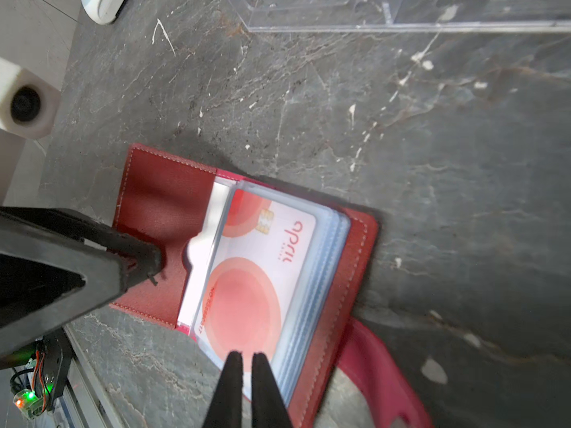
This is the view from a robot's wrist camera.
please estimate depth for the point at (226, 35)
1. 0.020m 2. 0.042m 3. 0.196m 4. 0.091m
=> 3.
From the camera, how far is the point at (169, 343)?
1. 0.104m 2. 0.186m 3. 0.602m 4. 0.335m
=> 2.
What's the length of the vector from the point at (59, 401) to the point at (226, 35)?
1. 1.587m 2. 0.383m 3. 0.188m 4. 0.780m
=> 2.
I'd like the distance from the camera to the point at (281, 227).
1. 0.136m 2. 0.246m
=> 1.
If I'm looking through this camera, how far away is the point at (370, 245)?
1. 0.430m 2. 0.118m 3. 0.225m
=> 2.
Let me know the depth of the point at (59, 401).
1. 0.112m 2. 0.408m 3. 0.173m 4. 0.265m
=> 4.
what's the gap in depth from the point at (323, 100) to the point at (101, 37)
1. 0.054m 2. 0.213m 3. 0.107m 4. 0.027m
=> 2.
